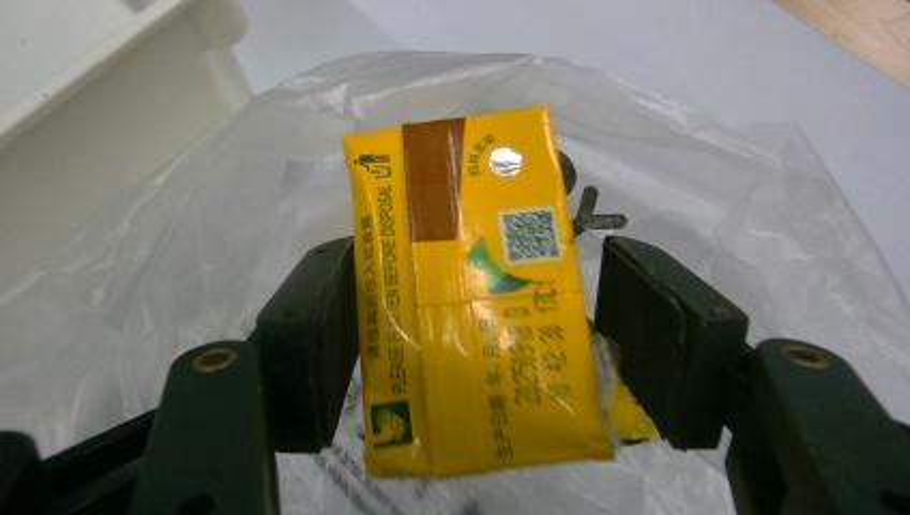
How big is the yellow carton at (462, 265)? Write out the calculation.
Actual size ≈ 6.2 cm
Edge pixels: (442, 120), (491, 469)
Apparent size = √((491 - 442)² + (469 - 120)²) = 352 px
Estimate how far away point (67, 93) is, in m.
0.13
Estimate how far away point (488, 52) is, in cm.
21.9
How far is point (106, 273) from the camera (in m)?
0.14
